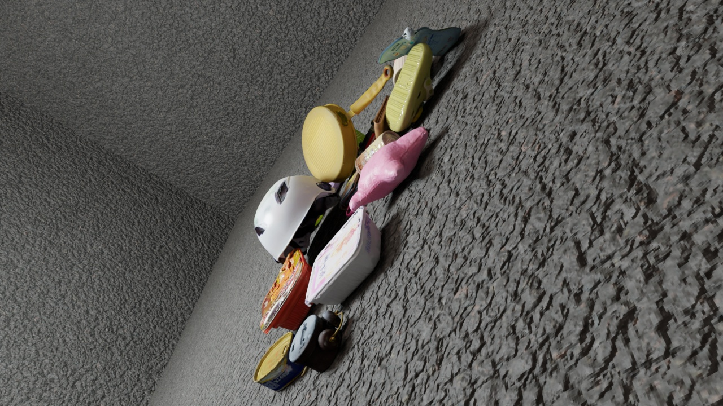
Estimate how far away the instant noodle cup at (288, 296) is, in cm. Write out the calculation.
Opposite edges: (305, 257), (263, 333)
True size parallel to the image plane ~ 18.5 cm
Apparent size = sqrt((305 - 263)**2 + (333 - 257)**2) = 87 px
Focal length ~ 520 px
Distance = focal length * true size / apparent size = 520 * 18.5 / 87 = 110.6 cm
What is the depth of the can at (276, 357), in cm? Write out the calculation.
Opposite edges: (253, 374), (293, 336)
True size parallel to the image plane ~ 10.1 cm
Apparent size = sqrt((293 - 253)**2 + (374 - 336)**2) = 55 px
Distance = focal length * true size / apparent size = 520 * 10.1 / 55 = 95.5 cm
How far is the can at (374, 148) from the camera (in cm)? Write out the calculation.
Opposite edges: (356, 170), (394, 132)
True size parallel to the image plane ~ 11.7 cm
Apparent size = sqrt((394 - 356)**2 + (170 - 132)**2) = 54 px
Distance = focal length * true size / apparent size = 520 * 11.7 / 54 = 112.7 cm
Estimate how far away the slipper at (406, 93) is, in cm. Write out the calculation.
Opposite edges: (428, 45), (396, 132)
True size parallel to the image plane ~ 19.5 cm
Apparent size = sqrt((428 - 396)**2 + (132 - 45)**2) = 93 px
Distance = focal length * true size / apparent size = 520 * 19.5 / 93 = 109.0 cm
